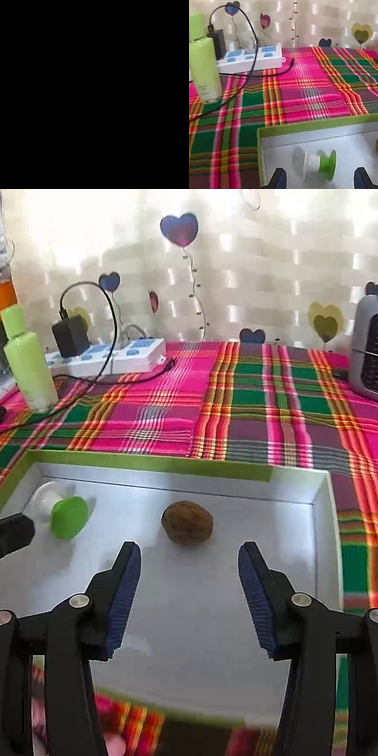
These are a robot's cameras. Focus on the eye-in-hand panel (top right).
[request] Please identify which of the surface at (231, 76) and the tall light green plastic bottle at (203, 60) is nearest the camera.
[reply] the tall light green plastic bottle at (203, 60)
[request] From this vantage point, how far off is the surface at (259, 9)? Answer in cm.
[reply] 42.7 cm
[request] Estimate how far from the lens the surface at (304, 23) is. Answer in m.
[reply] 0.445 m
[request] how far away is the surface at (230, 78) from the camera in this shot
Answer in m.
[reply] 0.335 m
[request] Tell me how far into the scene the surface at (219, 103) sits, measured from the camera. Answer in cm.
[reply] 27.2 cm
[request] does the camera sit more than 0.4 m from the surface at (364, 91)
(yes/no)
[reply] no
